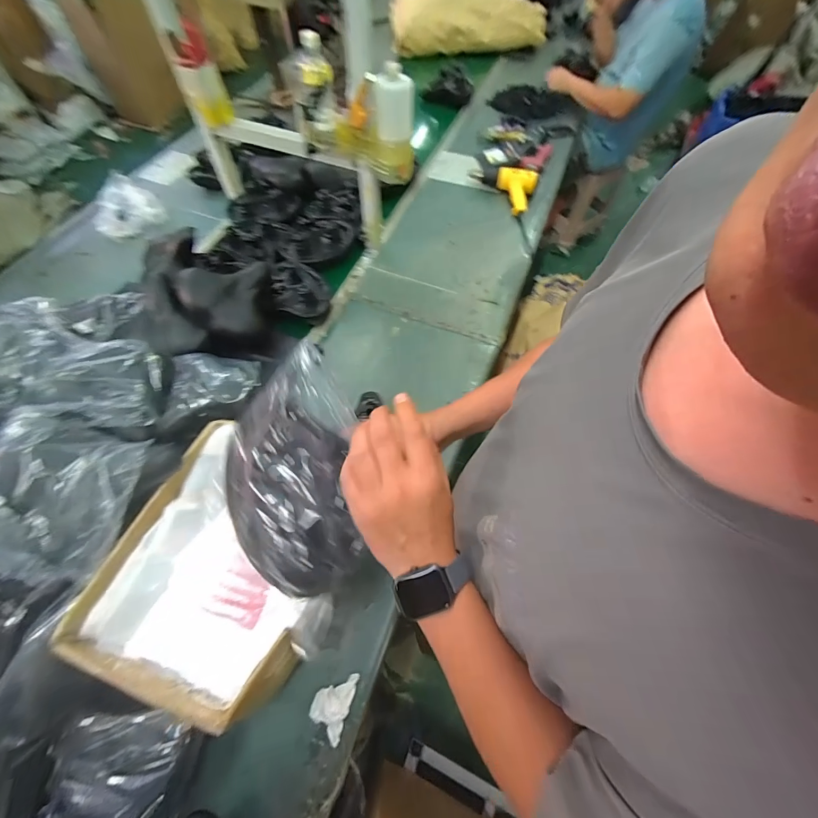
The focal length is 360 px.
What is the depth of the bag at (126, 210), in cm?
132.0
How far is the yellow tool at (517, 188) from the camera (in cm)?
144.4
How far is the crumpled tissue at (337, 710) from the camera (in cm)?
68.3
